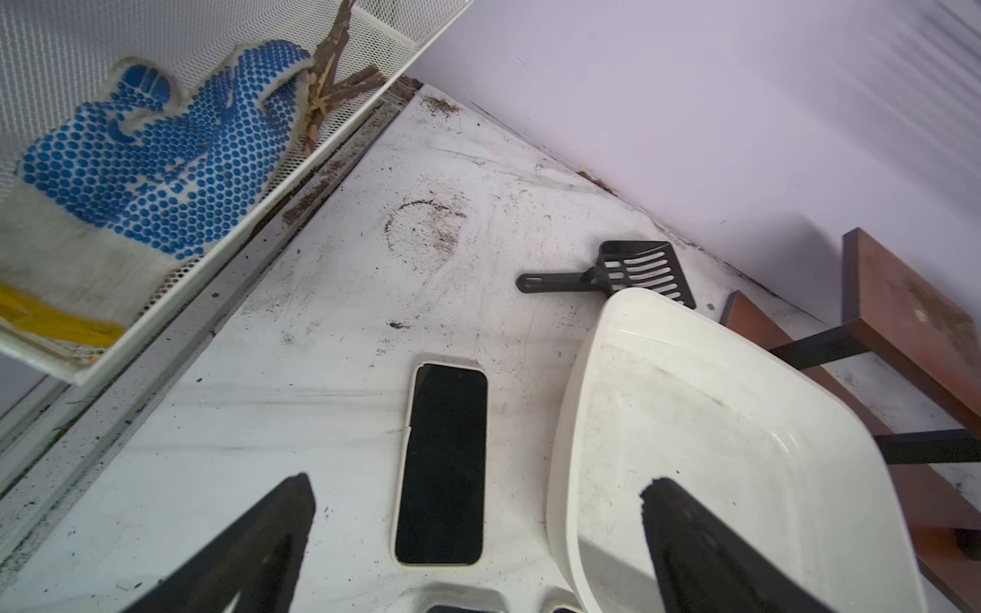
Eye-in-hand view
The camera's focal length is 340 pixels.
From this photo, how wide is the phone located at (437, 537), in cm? 7.1 cm.
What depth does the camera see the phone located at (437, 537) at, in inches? 10.7 in.
